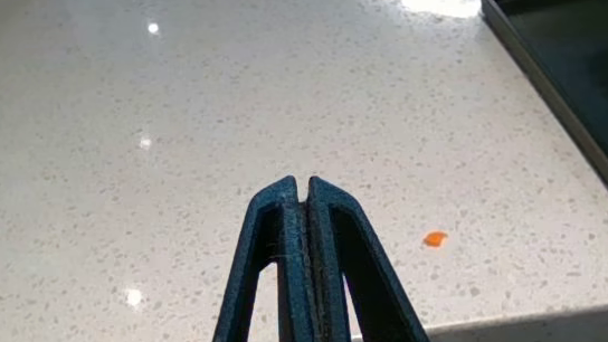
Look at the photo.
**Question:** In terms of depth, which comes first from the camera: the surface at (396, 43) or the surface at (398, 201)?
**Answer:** surface at (398, 201)

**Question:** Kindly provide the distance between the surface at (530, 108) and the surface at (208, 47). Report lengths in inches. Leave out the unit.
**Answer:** 9.1

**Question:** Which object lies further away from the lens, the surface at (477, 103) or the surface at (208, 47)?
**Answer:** surface at (208, 47)

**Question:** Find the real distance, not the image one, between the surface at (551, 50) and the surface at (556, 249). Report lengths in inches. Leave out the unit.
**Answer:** 6.5

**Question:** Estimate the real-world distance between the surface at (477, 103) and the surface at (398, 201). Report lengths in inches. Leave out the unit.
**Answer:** 3.8

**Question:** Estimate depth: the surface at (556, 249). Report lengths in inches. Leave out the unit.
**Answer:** 14.6

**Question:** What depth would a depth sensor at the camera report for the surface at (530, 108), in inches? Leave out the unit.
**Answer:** 17.8

